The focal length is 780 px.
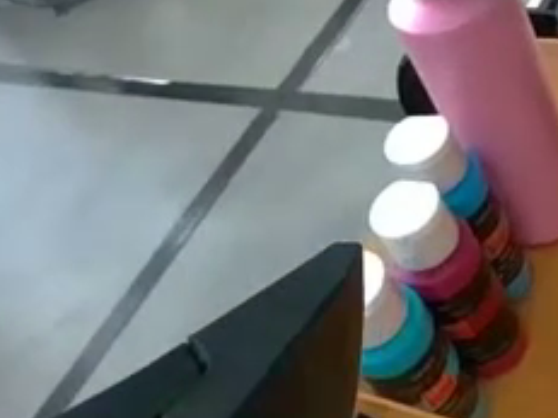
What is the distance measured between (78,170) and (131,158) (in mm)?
172

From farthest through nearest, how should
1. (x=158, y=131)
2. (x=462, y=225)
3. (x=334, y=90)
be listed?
(x=158, y=131), (x=334, y=90), (x=462, y=225)

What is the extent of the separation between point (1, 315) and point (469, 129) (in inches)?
69.86

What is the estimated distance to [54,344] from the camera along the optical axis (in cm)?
176.5

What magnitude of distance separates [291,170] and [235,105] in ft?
1.14

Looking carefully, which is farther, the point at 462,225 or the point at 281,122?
the point at 281,122

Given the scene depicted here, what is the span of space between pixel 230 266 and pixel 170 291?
0.14 metres

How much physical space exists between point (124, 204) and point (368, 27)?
2.361 ft

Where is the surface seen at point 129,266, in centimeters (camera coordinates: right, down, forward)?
(-30.6, 12.1, 180.2)

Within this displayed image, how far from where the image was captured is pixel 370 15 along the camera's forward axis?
197.9 cm

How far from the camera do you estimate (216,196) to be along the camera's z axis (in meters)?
1.81

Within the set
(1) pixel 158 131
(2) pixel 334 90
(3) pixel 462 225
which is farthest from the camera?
(1) pixel 158 131

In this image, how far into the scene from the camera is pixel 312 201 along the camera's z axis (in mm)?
1639

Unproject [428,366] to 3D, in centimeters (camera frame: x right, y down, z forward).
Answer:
(5.4, 5.6, 27.9)

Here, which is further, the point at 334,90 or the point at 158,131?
the point at 158,131

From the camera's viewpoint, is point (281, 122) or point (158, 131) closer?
point (281, 122)

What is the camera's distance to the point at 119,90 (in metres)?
2.34

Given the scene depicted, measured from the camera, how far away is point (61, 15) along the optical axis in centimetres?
288.9

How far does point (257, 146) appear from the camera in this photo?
185.1cm

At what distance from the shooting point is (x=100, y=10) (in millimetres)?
2773

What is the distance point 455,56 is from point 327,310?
207 millimetres

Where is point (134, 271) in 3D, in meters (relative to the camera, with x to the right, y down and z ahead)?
(-0.293, 0.130, 1.784)

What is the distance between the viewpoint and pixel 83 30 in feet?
8.95
